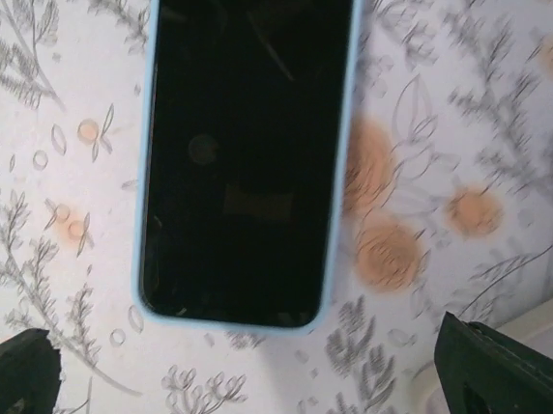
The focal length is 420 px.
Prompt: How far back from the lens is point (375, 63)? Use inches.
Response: 6.5 inches.

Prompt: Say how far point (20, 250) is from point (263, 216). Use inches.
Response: 4.0 inches.

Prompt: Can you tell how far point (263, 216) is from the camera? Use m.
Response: 0.156 metres.

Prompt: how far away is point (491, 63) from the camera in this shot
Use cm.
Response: 16.7 centimetres.

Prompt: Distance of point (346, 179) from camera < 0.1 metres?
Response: No.

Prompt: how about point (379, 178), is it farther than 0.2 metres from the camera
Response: No.

